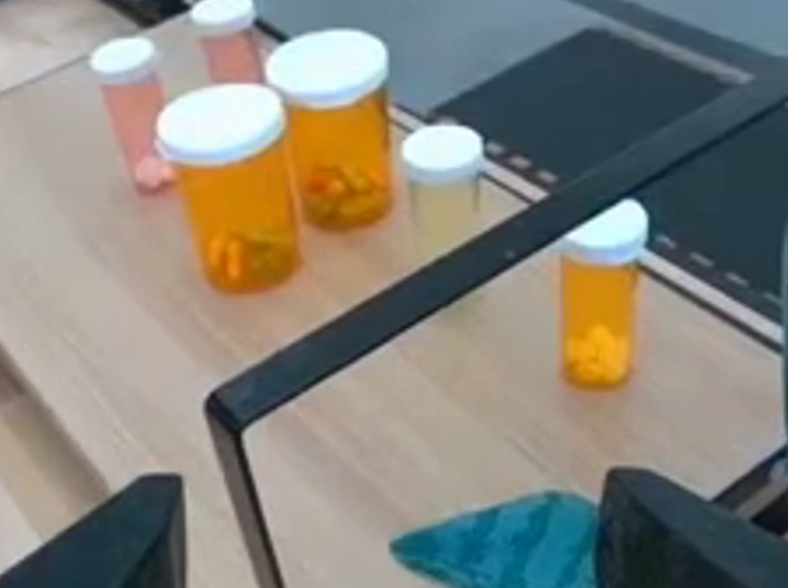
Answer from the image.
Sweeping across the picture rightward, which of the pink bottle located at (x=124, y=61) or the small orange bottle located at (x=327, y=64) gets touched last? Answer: the small orange bottle
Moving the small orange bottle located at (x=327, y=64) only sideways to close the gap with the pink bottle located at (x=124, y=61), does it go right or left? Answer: left
